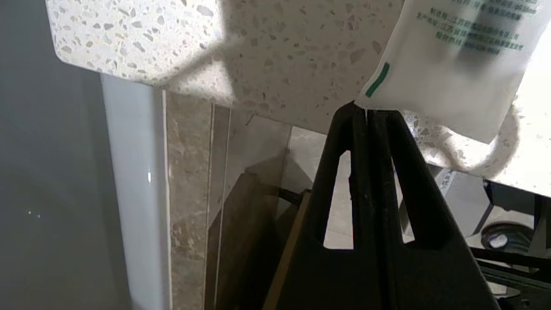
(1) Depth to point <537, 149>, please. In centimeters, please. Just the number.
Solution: 17.7
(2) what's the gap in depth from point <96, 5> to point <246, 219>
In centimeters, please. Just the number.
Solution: 77.9
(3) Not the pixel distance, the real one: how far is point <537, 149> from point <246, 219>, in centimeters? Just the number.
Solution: 83.5
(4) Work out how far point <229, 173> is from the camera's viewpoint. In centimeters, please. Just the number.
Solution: 70.7
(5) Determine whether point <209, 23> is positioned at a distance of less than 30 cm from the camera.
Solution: yes
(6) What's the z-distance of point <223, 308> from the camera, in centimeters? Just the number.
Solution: 100.9
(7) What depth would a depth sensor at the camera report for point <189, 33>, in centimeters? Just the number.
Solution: 19.5
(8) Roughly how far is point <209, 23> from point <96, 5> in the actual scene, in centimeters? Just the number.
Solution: 5.3
